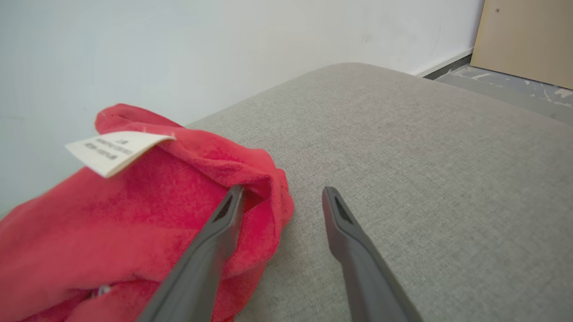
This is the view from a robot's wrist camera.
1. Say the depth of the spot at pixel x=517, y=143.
around 16.6 centimetres
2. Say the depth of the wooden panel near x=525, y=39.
around 69.7 centimetres
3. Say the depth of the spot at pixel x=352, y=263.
around 7.5 centimetres
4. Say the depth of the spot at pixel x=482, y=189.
around 14.5 centimetres
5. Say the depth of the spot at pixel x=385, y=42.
around 71.0 centimetres
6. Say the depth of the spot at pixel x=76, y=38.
around 41.0 centimetres
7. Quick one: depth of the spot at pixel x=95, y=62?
around 44.2 centimetres
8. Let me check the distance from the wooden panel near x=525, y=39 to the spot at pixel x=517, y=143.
around 90.5 centimetres
